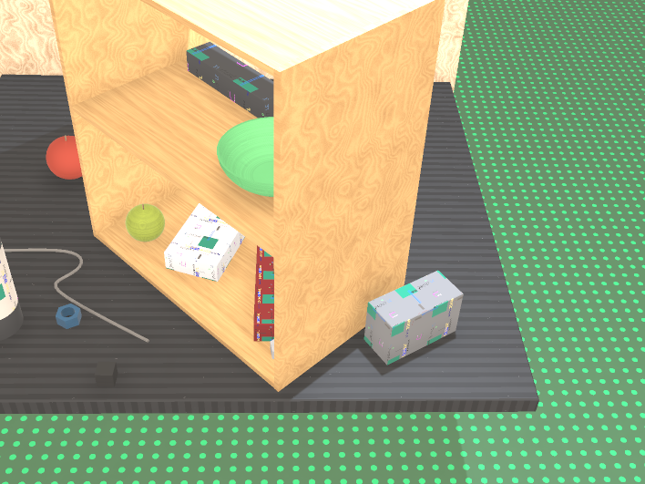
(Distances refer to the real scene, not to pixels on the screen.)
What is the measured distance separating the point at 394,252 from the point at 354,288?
8.4 centimetres

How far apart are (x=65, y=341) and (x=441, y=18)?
0.70 metres

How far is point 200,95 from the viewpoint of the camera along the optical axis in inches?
49.70

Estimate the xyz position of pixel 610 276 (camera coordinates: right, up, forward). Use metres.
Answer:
(0.803, -0.096, 2.324)

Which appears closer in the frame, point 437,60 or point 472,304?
point 472,304

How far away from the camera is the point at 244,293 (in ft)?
4.27

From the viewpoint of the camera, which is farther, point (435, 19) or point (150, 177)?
point (150, 177)

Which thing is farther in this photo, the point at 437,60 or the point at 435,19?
the point at 437,60

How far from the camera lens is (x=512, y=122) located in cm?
289.0

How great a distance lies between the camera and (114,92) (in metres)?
1.26

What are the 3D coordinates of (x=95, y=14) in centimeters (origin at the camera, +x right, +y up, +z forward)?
(-31.9, 32.0, 117.7)

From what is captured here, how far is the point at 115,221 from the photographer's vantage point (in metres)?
1.41

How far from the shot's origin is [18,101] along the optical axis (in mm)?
1698

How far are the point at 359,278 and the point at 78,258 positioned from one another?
48.1 centimetres

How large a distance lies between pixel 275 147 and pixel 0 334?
0.57m

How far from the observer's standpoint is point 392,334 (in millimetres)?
1172

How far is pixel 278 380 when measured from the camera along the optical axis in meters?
1.16
